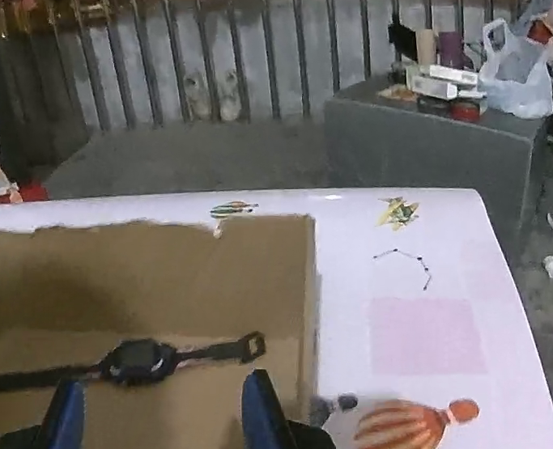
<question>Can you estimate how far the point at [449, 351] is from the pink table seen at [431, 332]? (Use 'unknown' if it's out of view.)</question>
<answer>1.0in</answer>
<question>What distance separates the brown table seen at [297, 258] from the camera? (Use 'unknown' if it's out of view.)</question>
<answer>unknown</answer>
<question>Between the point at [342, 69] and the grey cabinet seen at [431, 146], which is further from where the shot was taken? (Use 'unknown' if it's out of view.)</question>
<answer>the point at [342, 69]</answer>
